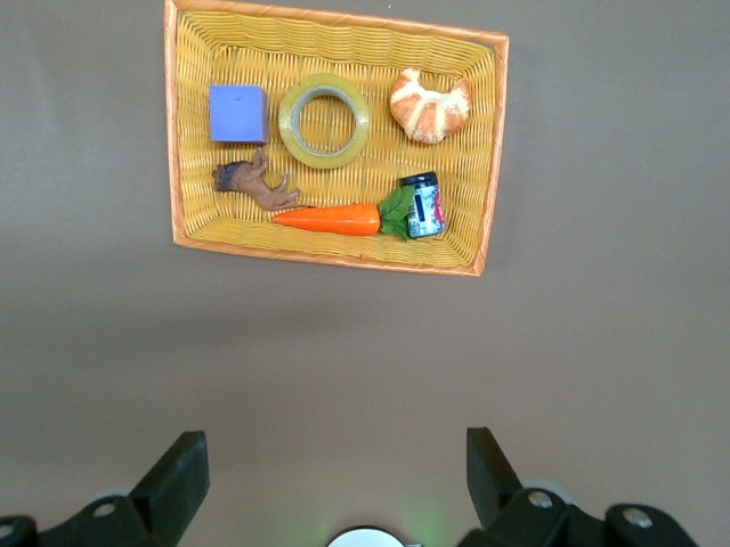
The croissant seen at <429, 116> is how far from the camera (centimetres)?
53.2 centimetres
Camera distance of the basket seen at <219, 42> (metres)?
0.536 metres
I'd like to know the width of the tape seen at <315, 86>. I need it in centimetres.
11.1 centimetres
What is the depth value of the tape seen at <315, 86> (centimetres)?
52.9 centimetres
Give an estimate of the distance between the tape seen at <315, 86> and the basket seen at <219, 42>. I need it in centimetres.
13.2 centimetres
